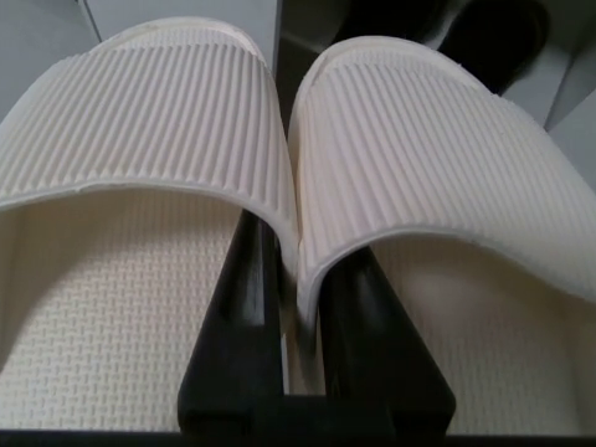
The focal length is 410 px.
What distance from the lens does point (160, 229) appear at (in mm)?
176

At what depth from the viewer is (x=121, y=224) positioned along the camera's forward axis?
0.608 ft

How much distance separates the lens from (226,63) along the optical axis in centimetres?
16.9

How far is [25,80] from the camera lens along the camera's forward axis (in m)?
0.905

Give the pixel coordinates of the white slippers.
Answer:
(155,162)
